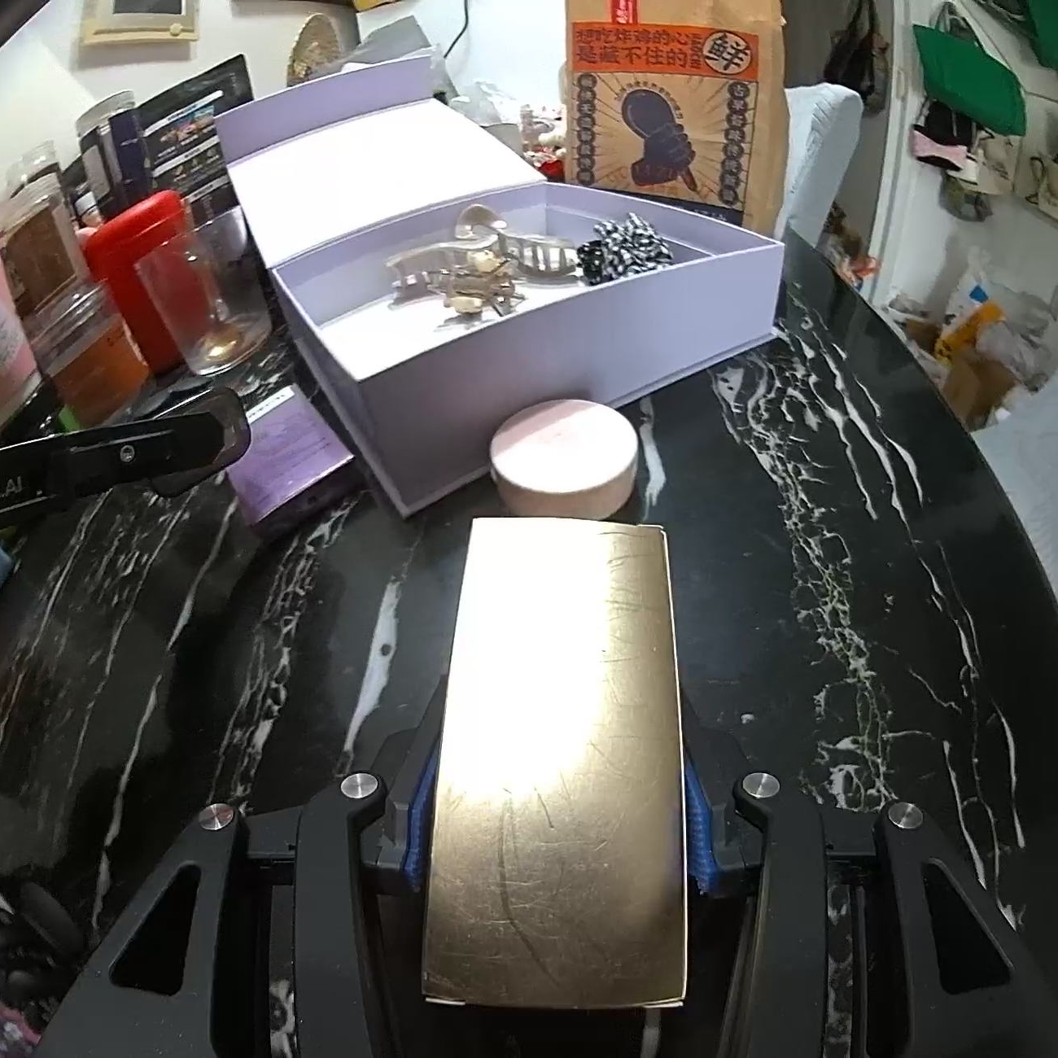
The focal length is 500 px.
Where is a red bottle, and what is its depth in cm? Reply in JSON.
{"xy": [156, 343], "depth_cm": 28.7}
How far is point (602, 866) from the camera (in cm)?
7.3
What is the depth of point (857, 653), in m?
0.134
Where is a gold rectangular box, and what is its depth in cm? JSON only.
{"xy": [559, 890], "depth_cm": 7.0}
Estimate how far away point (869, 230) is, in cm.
137.6
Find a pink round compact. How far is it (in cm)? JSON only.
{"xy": [563, 456], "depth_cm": 16.1}
